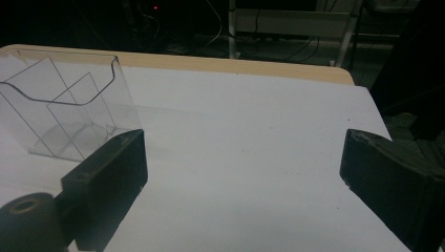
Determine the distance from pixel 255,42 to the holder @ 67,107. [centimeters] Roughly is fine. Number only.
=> 198
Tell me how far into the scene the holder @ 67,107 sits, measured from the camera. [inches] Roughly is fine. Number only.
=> 8
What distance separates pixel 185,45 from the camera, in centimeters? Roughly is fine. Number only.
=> 190
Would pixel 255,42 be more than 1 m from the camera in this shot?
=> yep
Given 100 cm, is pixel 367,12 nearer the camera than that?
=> nope
